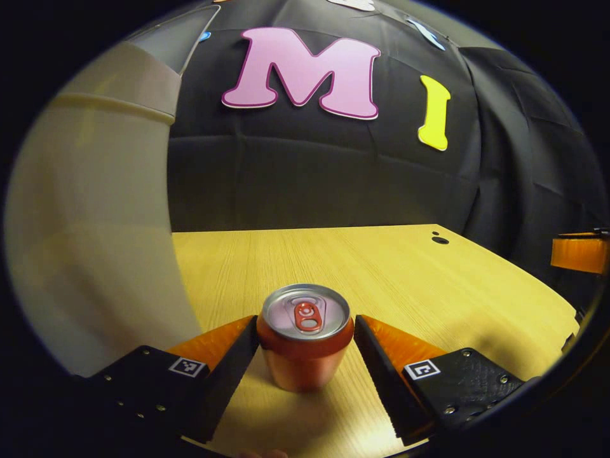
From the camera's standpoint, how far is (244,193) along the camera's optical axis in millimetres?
440

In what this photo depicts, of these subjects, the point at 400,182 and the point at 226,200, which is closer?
the point at 226,200

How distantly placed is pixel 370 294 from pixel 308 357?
220 mm

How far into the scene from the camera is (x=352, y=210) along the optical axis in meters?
0.528

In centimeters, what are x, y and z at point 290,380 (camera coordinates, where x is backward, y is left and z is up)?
(-10.9, 1.1, -12.6)

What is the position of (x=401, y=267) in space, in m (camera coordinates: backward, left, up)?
(-0.362, -0.189, -0.085)

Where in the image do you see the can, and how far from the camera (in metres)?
(305,337), 0.091 metres

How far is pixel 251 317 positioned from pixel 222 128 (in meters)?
0.402

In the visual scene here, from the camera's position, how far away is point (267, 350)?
0.326 feet

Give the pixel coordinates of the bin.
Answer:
(91,254)

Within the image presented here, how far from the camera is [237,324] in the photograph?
0.116m

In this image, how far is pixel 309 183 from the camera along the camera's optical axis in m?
0.462

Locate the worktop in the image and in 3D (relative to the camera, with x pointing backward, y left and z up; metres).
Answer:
[409,280], at (-0.319, -0.187, -0.103)

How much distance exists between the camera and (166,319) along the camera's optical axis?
117mm

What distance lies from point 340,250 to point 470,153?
0.653 m

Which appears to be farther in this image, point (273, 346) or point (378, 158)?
point (378, 158)

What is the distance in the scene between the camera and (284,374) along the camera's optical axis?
0.106m

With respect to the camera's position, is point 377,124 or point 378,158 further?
point 378,158

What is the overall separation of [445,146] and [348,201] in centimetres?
39.4

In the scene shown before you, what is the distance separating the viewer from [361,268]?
1.172 ft
